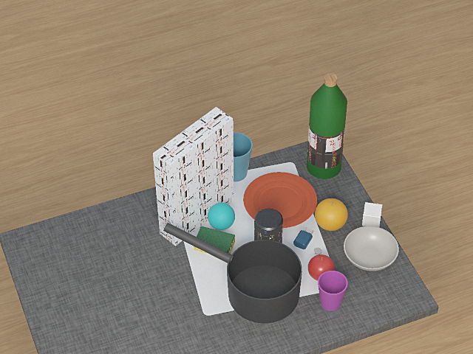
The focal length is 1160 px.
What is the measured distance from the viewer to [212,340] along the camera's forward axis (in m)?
2.597

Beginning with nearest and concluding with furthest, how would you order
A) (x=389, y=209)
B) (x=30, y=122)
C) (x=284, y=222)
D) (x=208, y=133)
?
(x=208, y=133) < (x=284, y=222) < (x=389, y=209) < (x=30, y=122)

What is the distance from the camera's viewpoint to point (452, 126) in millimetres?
4313

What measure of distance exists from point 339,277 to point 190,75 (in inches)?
79.35

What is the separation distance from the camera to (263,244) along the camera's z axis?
105.23 inches

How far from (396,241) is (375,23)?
2120mm

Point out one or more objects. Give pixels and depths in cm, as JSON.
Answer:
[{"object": "sponge", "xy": [216, 239], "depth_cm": 275.2}, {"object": "pot", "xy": [256, 276], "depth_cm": 270.7}]

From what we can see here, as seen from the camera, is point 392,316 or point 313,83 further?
point 313,83

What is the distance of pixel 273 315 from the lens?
102.52 inches

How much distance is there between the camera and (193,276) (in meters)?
2.715

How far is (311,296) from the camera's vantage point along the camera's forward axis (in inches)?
105.29

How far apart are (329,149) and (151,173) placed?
4.716ft

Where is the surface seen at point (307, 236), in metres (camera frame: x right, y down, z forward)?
(0.168, 0.142, 2.764)

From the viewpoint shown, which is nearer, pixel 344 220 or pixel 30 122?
pixel 344 220

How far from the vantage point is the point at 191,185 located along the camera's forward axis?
2.676m

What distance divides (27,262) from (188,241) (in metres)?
0.399

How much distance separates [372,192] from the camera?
4.099 metres

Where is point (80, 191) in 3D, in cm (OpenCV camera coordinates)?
(-55.2, 5.1, 411.0)
